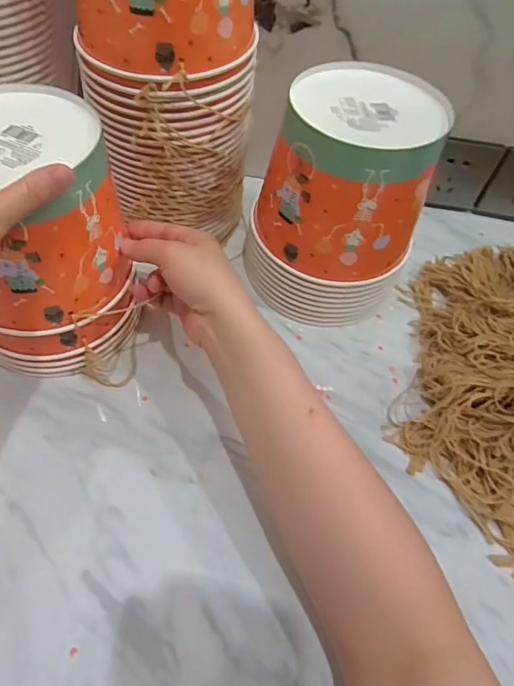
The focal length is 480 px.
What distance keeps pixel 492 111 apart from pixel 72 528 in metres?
0.576

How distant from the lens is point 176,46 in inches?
13.47

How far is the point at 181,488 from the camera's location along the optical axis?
398 millimetres

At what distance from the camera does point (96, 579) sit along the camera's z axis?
1.162ft

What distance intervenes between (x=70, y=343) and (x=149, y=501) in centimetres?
14.7

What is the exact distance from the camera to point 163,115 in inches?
14.85

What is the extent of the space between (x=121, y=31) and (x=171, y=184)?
5.36 inches

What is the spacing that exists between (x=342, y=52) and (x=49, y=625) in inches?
22.31

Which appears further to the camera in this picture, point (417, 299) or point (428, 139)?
point (417, 299)

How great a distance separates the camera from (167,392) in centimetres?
44.1

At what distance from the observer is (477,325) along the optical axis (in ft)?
1.518

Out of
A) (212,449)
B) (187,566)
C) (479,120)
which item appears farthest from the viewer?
(479,120)

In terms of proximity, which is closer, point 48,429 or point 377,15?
point 48,429

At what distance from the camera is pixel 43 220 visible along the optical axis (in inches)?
11.82

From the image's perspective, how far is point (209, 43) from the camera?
13.88 inches

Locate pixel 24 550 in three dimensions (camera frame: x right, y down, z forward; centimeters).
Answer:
(-17.8, 15.6, 35.5)

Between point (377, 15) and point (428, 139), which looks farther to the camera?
point (377, 15)

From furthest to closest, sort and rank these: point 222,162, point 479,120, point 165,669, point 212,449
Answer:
point 479,120 → point 222,162 → point 212,449 → point 165,669

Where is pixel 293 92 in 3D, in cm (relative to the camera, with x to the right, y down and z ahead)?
(2.8, -20.8, 38.5)

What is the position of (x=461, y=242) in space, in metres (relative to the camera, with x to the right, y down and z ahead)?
(0.240, -0.123, 0.595)

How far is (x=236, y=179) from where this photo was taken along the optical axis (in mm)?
498

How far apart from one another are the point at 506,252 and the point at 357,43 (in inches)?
11.35

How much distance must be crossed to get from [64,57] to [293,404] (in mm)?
379
